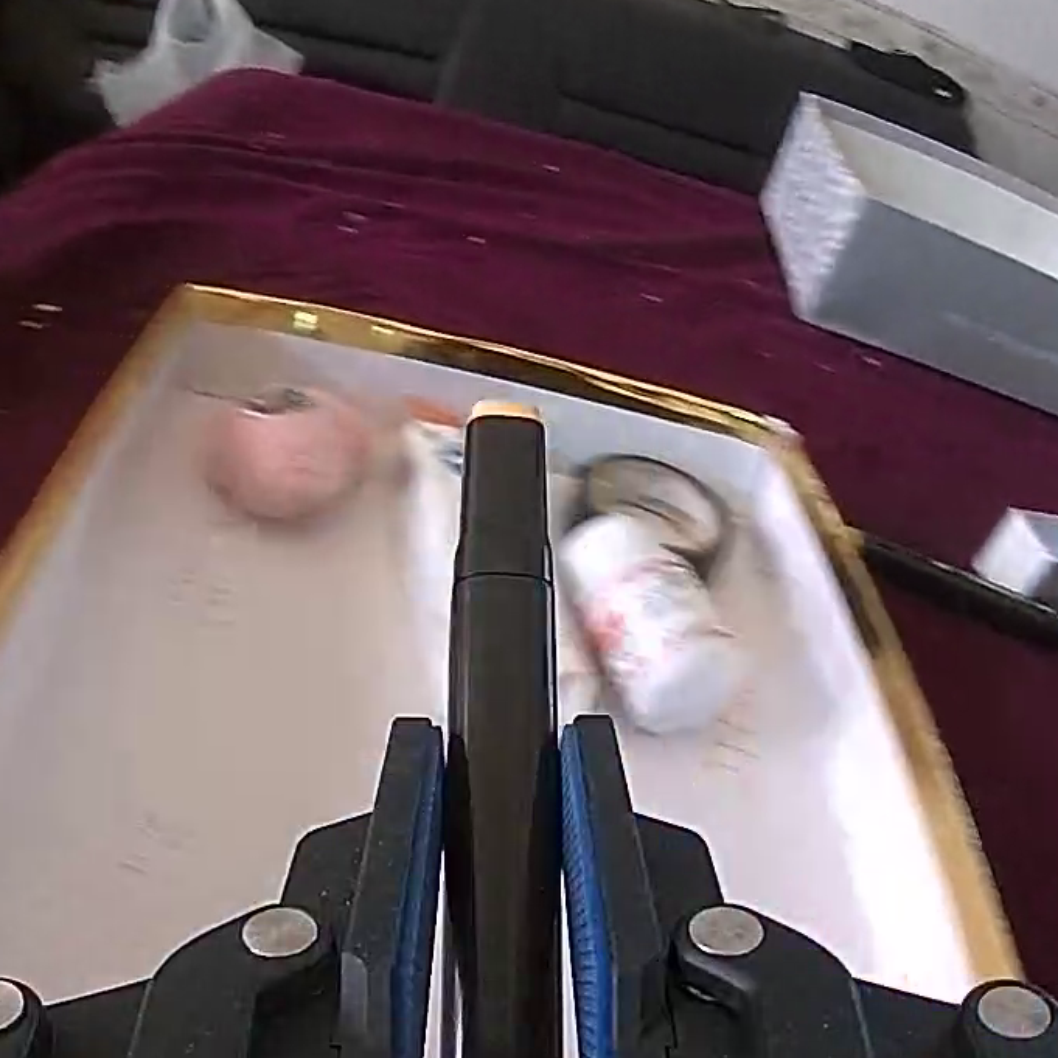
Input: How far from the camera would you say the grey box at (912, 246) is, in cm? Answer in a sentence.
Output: Seen from the camera, the grey box at (912, 246) lies at a depth of 51.7 cm.
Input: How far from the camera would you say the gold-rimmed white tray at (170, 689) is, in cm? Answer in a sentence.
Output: Seen from the camera, the gold-rimmed white tray at (170, 689) lies at a depth of 22.8 cm.
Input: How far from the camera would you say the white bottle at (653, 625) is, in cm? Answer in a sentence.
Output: Seen from the camera, the white bottle at (653, 625) lies at a depth of 25.4 cm.
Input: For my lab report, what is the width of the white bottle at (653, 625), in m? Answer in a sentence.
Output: The real width of the white bottle at (653, 625) is roughly 0.035 m.
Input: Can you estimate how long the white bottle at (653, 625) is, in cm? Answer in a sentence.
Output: The physical length of the white bottle at (653, 625) comes to roughly 7.0 cm.
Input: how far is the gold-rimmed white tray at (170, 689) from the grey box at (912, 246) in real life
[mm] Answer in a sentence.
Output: The real-world distance between the grey box at (912, 246) and the gold-rimmed white tray at (170, 689) is approximately 486 mm.
